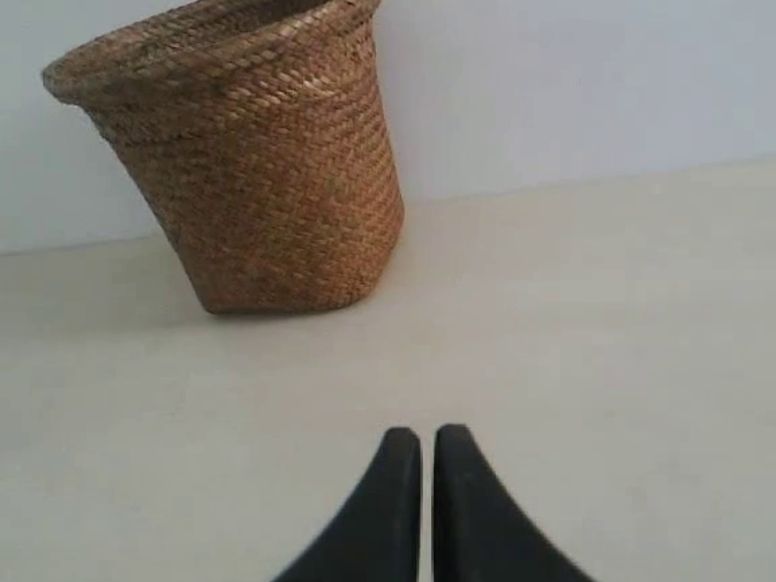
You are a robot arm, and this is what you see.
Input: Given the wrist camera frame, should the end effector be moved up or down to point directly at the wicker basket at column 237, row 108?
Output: up
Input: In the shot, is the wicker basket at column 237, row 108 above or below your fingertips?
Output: above
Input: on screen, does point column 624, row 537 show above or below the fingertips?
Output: below
